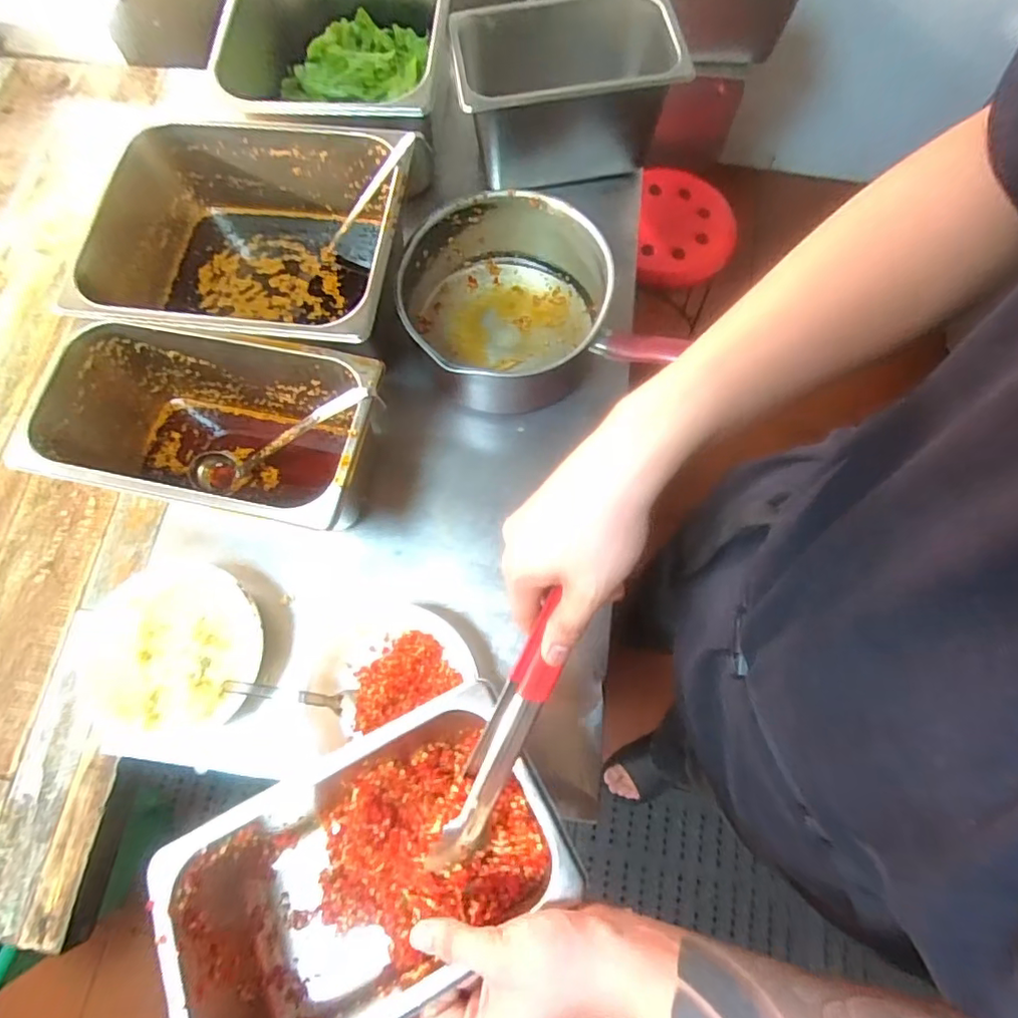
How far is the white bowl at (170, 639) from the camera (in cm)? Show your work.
Edge pixels: (77, 652), (263, 652)
Real size ≈ 18.4 cm
Apparent size = 263 - 77 = 186 px
Focal length ≈ 580 px
Depth = focal length · real size / apparent size = 580 · 18.4 / 186 = 57.4 cm
